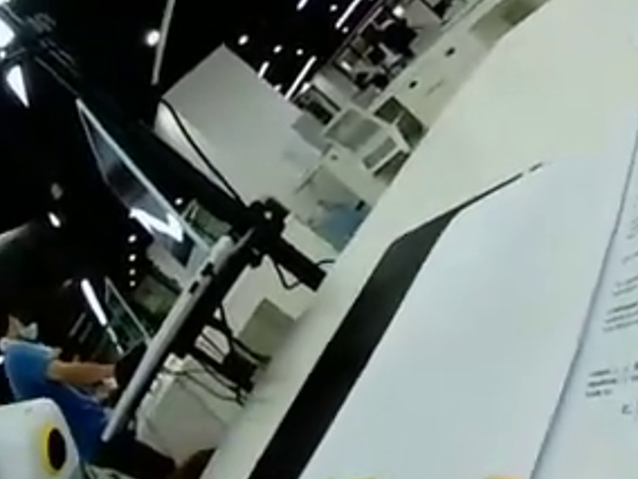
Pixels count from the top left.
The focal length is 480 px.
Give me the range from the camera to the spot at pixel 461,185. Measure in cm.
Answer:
41.0cm.
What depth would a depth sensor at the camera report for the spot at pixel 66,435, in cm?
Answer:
22.4cm, roughly.
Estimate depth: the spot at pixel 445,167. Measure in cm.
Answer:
I'd estimate 50.8cm.
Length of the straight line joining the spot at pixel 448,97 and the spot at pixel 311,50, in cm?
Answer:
It comes to 315.3cm.
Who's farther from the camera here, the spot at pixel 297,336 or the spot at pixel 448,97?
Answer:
The spot at pixel 448,97 is deeper.
